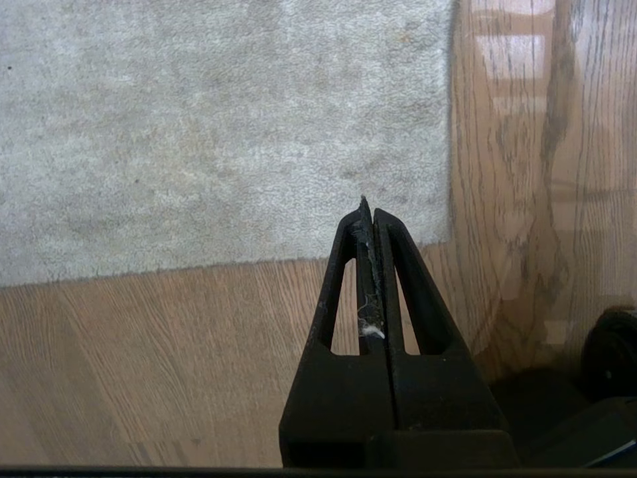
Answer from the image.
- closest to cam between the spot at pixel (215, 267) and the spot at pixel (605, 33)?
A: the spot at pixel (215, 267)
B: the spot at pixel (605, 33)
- B
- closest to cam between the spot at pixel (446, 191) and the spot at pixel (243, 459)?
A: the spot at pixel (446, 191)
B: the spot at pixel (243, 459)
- A
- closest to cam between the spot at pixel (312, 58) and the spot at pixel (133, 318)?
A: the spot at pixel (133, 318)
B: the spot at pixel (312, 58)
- B
